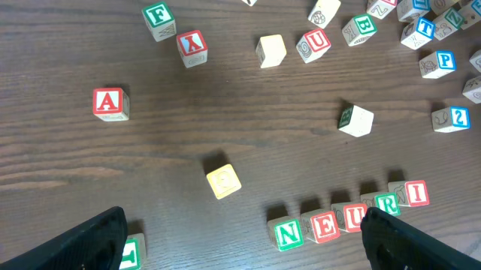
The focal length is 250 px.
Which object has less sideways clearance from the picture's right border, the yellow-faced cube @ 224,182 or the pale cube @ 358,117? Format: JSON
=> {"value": "the pale cube"}
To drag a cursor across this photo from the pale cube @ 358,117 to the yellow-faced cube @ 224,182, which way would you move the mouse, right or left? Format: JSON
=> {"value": "left"}
